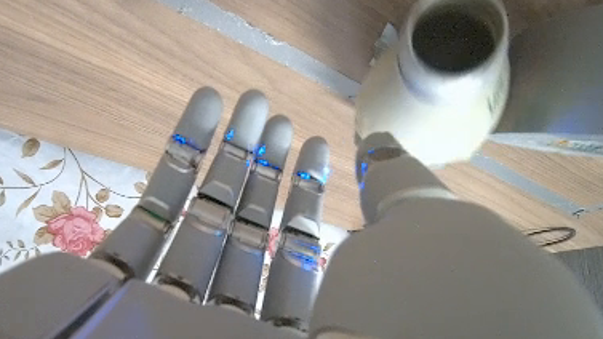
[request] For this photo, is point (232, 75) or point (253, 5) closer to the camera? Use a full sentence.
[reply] Comparing point (232, 75) and point (253, 5), the smaller distance from the camera belongs to point (253, 5).
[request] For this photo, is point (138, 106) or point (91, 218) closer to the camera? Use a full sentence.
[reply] Comparing point (138, 106) and point (91, 218), the smaller distance from the camera belongs to point (138, 106).
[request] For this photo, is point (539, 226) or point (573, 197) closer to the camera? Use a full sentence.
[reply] Comparing point (539, 226) and point (573, 197), the smaller distance from the camera belongs to point (573, 197).
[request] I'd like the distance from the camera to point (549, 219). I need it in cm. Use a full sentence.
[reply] Point (549, 219) is at a depth of 59 cm.
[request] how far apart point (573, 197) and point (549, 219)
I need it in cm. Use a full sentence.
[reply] The 3D distance between point (573, 197) and point (549, 219) comes to 8 cm.
